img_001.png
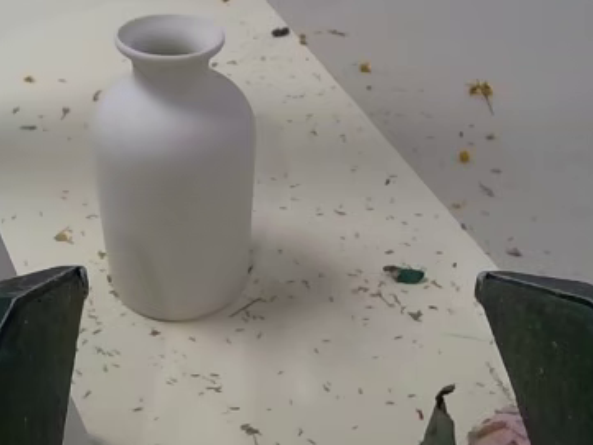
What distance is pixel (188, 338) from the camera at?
315 millimeters
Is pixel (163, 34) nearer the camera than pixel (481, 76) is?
yes
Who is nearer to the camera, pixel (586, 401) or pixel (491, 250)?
pixel (586, 401)
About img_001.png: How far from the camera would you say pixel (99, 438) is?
267 millimeters
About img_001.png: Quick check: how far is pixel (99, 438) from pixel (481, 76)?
439 millimeters
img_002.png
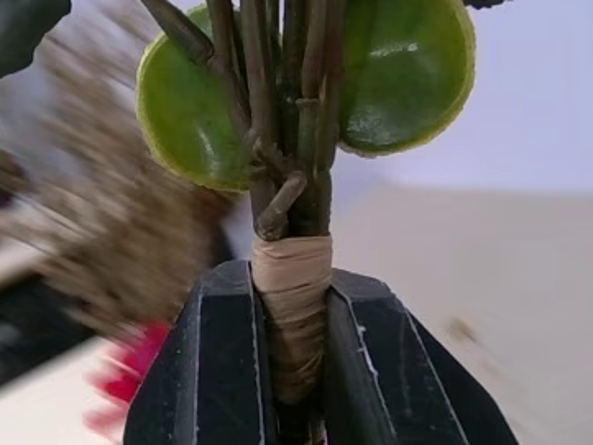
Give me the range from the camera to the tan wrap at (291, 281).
85 millimeters
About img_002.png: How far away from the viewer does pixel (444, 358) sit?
75 millimeters
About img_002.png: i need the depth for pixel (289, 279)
85 millimeters
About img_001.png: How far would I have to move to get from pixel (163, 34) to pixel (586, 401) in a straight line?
244 millimeters
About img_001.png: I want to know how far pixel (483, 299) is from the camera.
108 millimeters
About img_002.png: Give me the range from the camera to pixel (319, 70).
81 millimeters
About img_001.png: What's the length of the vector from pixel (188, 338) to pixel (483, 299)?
227 millimeters
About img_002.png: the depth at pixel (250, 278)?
88 millimeters
